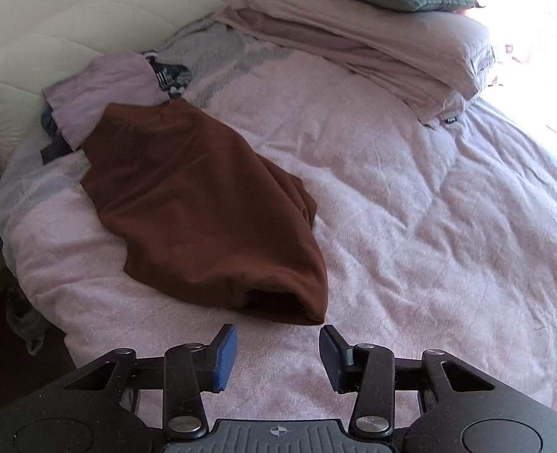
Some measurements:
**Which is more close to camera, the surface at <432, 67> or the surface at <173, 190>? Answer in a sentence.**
Of the surface at <432, 67> and the surface at <173, 190>, the camera is closer to the surface at <173, 190>.

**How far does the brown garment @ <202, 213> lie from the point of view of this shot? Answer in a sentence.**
The brown garment @ <202, 213> appears at a camera distance of 39.8 centimeters.

